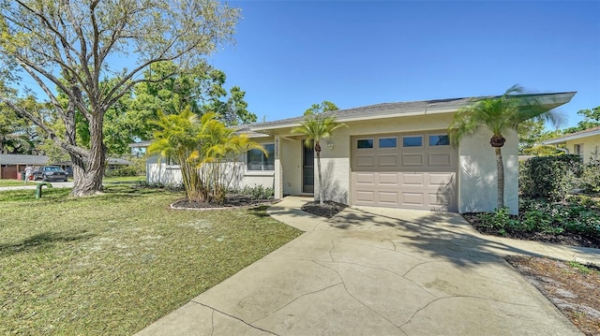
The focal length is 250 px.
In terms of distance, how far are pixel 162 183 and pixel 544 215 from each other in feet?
56.3

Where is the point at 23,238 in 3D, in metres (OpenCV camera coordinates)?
(-5.68, 1.45, 5.10)

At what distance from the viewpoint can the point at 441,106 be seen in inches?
267

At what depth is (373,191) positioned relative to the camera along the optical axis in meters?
8.48

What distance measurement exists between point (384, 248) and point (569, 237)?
12.6 feet

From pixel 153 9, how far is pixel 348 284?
12374 mm

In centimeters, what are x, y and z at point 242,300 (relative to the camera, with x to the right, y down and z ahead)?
(-63, 146, 271)

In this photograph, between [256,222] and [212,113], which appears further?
[212,113]

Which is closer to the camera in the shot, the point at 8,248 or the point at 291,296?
the point at 291,296

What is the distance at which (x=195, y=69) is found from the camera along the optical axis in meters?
12.5

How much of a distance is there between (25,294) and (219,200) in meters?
6.09

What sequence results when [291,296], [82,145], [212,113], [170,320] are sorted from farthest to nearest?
1. [82,145]
2. [212,113]
3. [291,296]
4. [170,320]

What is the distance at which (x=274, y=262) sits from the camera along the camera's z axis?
12.4 ft

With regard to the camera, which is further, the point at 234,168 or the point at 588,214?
the point at 234,168

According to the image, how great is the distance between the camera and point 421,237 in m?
5.07

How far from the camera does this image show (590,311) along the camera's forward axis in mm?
2500

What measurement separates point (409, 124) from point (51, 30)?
13.9 metres

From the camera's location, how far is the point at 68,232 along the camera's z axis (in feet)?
18.1

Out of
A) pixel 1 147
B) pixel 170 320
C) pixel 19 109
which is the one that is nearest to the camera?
pixel 170 320

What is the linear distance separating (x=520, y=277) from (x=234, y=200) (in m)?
8.64

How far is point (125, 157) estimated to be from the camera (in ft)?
117

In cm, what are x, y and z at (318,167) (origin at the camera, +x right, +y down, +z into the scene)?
(61, -3, 834)

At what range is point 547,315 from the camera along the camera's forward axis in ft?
7.95
